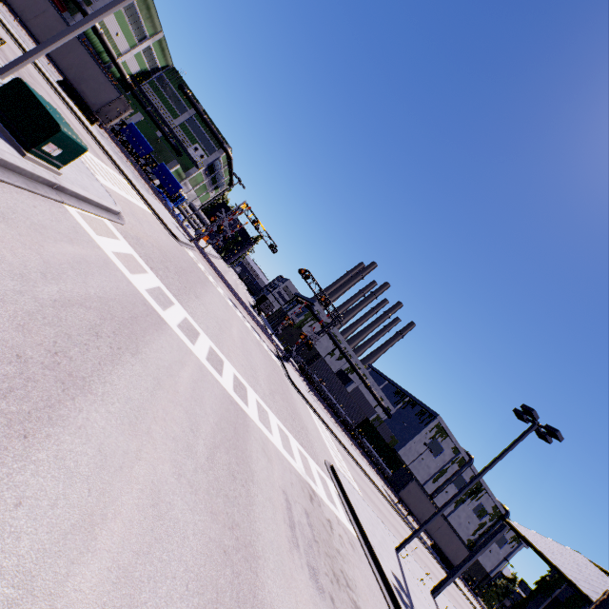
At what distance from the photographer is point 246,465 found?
705cm

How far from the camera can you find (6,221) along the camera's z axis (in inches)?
204

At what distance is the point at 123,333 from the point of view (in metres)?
6.12

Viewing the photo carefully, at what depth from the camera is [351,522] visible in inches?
475

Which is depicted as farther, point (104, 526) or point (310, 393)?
point (310, 393)

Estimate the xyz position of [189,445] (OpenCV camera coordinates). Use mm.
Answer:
(-2056, 2534, 5461)

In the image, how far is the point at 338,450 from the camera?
24.7 m

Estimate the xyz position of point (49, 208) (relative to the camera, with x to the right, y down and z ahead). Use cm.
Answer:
(-592, -222, 705)

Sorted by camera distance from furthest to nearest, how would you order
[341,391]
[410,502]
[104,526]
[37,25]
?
[341,391] > [410,502] > [37,25] > [104,526]

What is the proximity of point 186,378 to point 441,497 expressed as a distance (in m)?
73.1

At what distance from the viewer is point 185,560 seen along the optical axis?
363cm

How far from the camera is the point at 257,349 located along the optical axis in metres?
23.1

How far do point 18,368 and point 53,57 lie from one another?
33393 millimetres

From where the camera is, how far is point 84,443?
11.5 ft

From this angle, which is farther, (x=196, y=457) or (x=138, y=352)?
(x=138, y=352)

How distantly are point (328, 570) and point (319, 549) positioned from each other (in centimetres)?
45

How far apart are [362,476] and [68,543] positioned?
29.1 metres

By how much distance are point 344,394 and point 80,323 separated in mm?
44116

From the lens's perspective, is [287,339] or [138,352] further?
[287,339]

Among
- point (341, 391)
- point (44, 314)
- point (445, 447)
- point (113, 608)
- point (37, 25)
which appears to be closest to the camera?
point (113, 608)

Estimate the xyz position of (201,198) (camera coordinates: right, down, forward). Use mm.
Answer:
(-25260, -25959, 74500)

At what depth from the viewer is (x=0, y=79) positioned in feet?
31.3

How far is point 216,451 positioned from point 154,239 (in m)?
13.7
